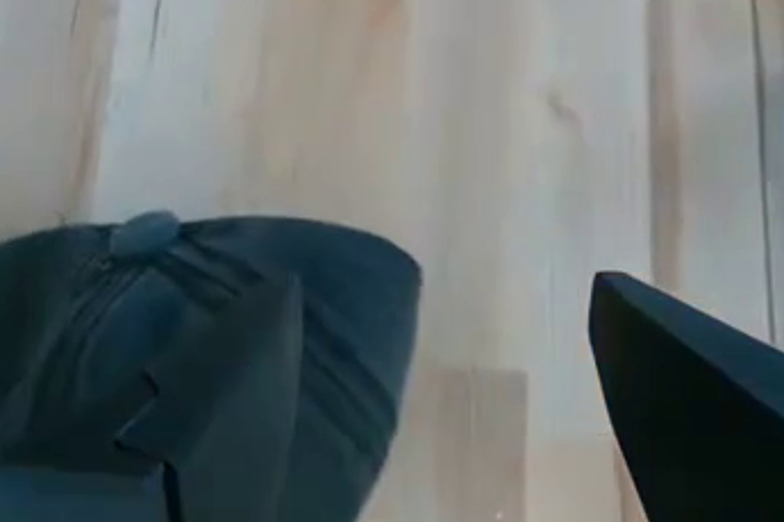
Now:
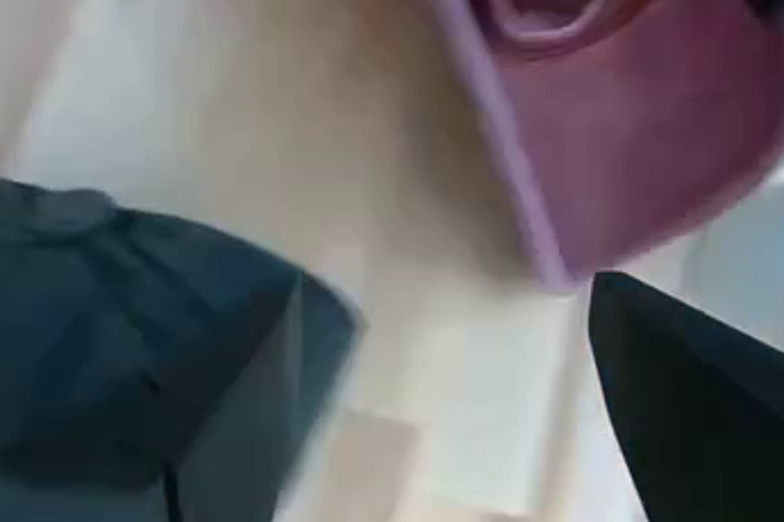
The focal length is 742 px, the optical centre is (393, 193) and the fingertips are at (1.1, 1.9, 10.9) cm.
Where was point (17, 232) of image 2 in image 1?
[99, 264]
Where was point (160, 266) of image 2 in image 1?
[224, 256]
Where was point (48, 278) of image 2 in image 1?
[132, 292]
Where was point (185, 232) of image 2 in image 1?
[242, 227]
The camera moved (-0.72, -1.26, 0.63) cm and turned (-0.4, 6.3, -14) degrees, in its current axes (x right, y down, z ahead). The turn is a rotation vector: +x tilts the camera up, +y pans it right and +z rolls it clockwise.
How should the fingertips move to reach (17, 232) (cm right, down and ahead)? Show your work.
Match in image 1: (99, 264)
Lens distortion: small
Without the rotation = (99, 264) rotated by (0.4, -6.3, 14) degrees = (-8, 175)
Parallax in y = 175 − 232 = -57 px
Pixels from centre = 175 − 193 = -18 px
Depth = (focal length × move down − pixels from centre × move ahead) / parallax = (742 × (-1.26) − (-18) × 0.63) / (-57) = (-934.92 − (-11.34)) / (-57) = -923.58 / (-57) = 16.2 cm
Right of the camera = (x − centre x) × depth / focal length = (17 − 393) × 16.2 / 742 = -8.2 cm
Down from the camera = (y − centre y) × depth / focal length = (232 − 193) × 16.2 / 742 = 0.9 cm
From the fingertips = (right, down, depth) − fingertips = (-8.2, 0.9, 16.2) − (1.1, 1.9, 10.9) = (-9.3, -1.0, 5.3) cm
Would the fingertips close on that exact spot? no
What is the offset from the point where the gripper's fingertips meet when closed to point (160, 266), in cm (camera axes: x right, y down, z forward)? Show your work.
Match in image 1: (224, 256)
Lens distortion: small
Without the rotation = (224, 256) rotated by (0.4, -6.3, 14) degrees = (126, 199)
Parallax in y = 199 − 266 = -67 px
Pixels from centre = 199 − 193 = 6 px
Depth = (focal length × move down − pixels from centre × move ahead) / parallax = (742 × (-1.26) − 6 × 0.63) / (-67) = (-934.92 − 3.78) / (-67) = -938.7 / (-67) = 14.0 cm
Right of the camera = (x − centre x) × depth / focal length = (160 − 393) × 14.0 / 742 = -4.4 cm
Down from the camera = (y − centre y) × depth / focal length = (266 − 193) × 14.0 / 742 = 1.4 cm
From the fingertips = (right, down, depth) − fingertips = (-4.4, 1.4, 14.0) − (1.1, 1.9, 10.9) = (-5.5, -0.5, 3.1) cm
Would the fingertips close on that exact spot? no
